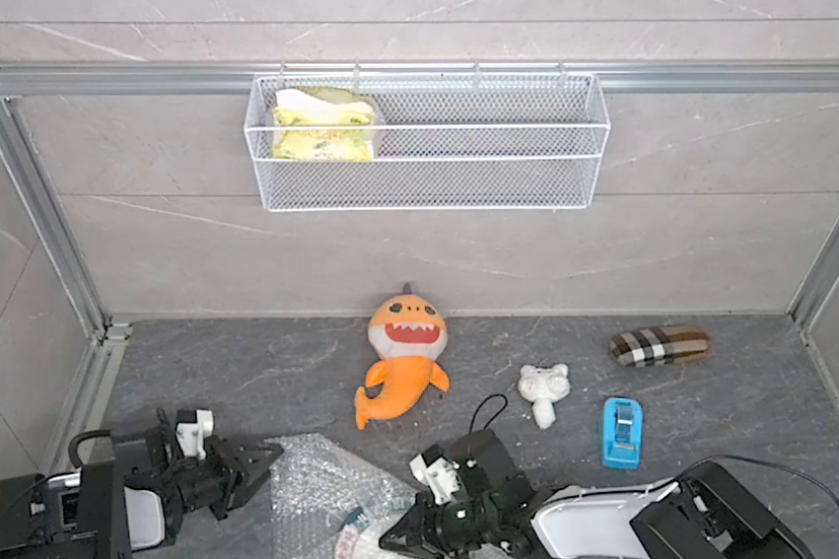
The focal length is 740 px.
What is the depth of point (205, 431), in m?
0.97
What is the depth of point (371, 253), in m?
1.17
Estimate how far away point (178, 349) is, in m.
1.19
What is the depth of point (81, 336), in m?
1.25
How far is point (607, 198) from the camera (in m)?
1.08
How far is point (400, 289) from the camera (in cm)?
118.8
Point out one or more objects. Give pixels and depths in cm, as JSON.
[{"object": "orange shark plush toy", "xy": [407, 330], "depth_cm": 110.1}, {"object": "white wire mesh basket", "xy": [317, 144], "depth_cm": 88.2}, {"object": "blue toy car", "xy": [625, 428], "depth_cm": 103.4}, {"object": "small white figurine", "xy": [544, 388], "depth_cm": 109.3}, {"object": "yellow white cloth in basket", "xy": [313, 124], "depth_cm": 88.8}, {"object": "plaid brown pouch", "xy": [657, 345], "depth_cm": 114.3}]
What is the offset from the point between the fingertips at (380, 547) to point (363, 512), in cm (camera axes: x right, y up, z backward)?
-2.3, 4.3, -0.8
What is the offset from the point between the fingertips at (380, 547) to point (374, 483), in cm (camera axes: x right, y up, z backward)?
-0.9, 8.0, -1.7
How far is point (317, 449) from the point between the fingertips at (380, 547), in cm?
15.3
